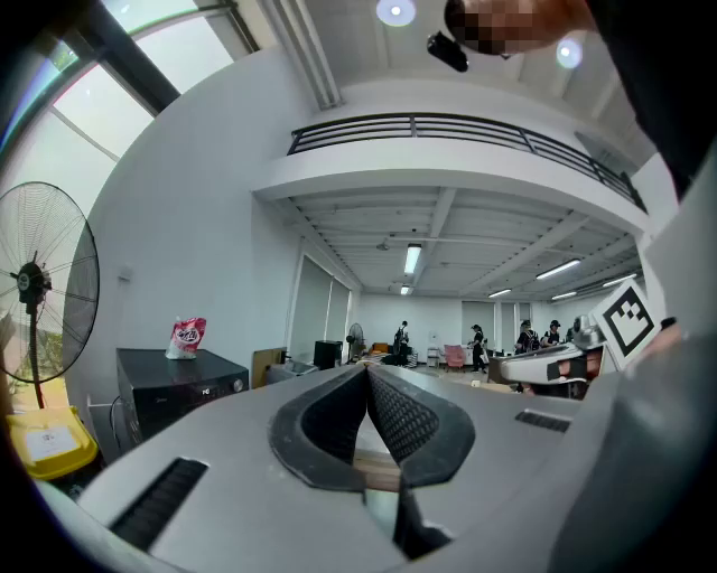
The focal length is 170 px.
| measured depth of the surface at <452, 151> | 1.1 metres. |
| which farther the surface at <323, 208> or the dial at <238, 385> | The surface at <323, 208>. |
| nearer the camera, the surface at <420, 285> or the surface at <493, 240> | The surface at <493, 240>. |
| the surface at <433, 350> depth value | 5.5 metres. |
| depth to the surface at <252, 238> | 1.6 metres. |
| depth at the surface at <393, 296> | 6.1 metres. |
